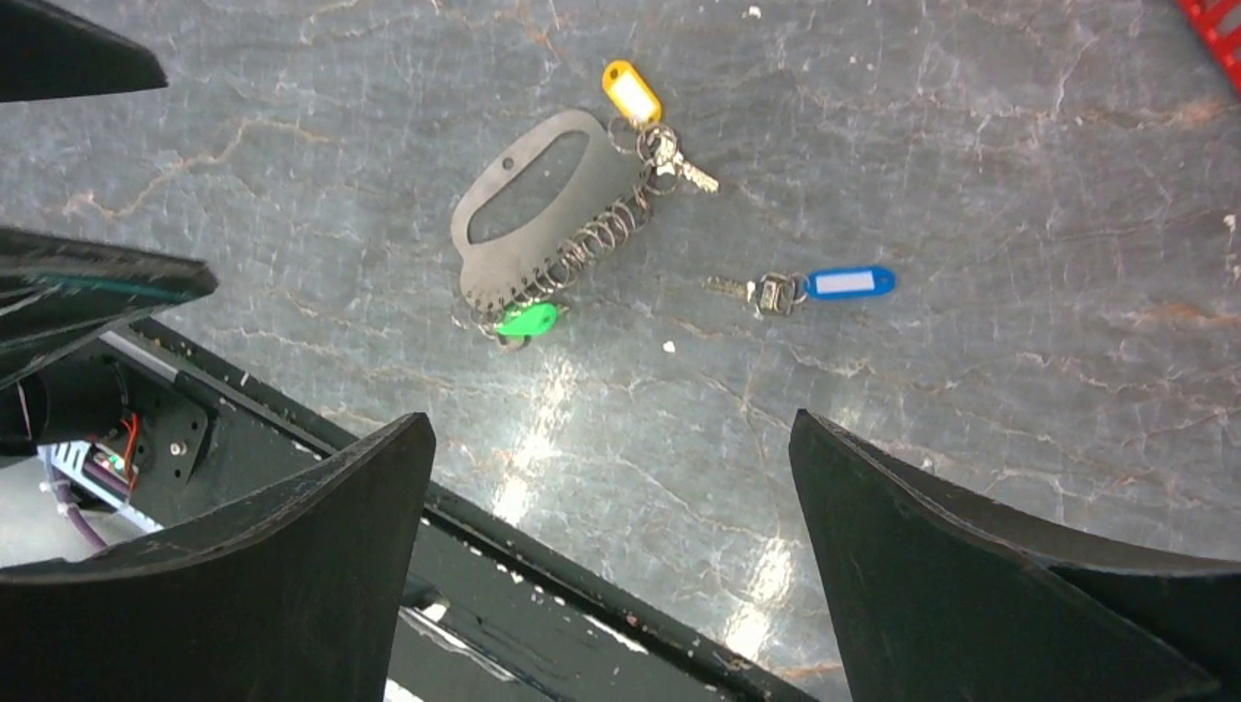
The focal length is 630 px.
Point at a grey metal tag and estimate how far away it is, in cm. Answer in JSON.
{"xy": [514, 256], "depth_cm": 40.3}
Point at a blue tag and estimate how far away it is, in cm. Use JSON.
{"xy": [833, 284], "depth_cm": 34.8}
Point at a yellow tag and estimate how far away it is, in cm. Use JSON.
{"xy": [627, 88], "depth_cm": 38.3}
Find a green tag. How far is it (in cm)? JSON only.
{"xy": [527, 321], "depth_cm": 39.0}
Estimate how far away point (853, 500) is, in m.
0.110
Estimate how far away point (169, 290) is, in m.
0.180
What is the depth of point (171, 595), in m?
0.062
